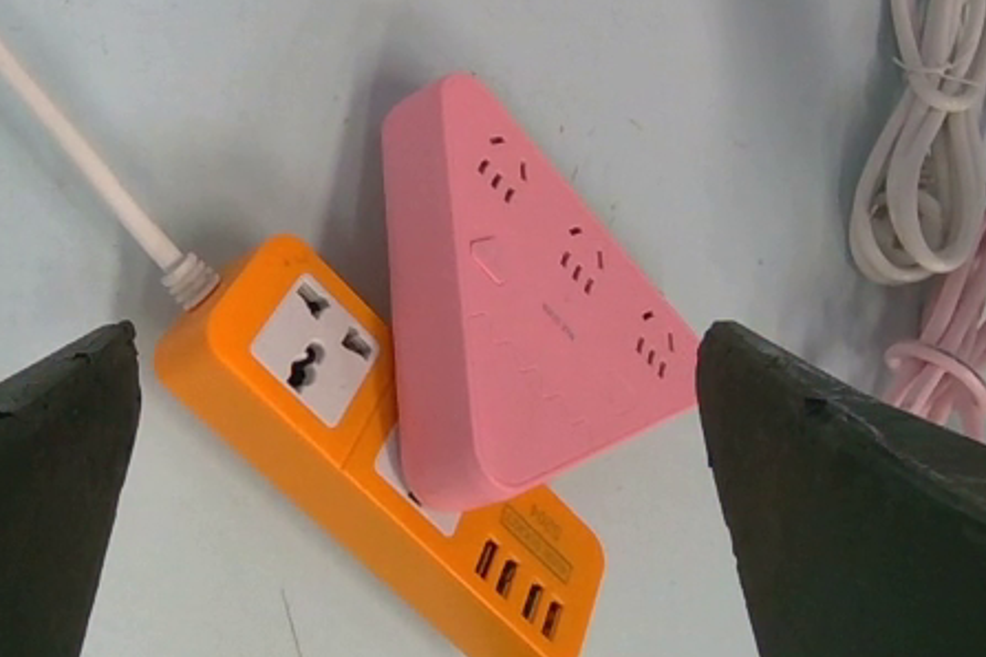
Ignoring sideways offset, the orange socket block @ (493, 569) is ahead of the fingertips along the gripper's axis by 2.4 centimeters.
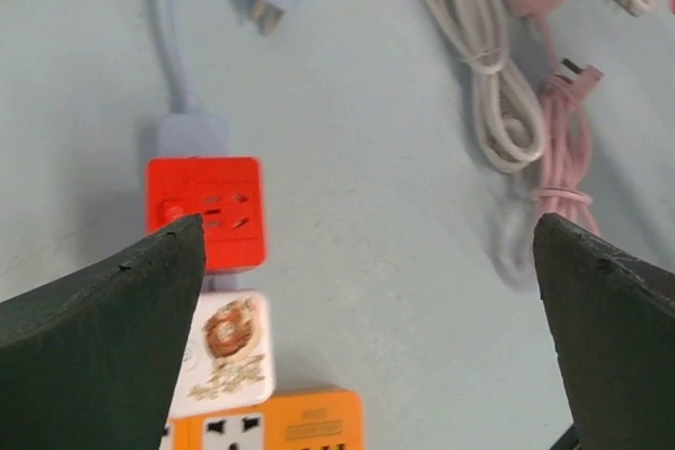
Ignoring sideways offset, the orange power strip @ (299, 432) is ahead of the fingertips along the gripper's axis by 0.6 centimeters.
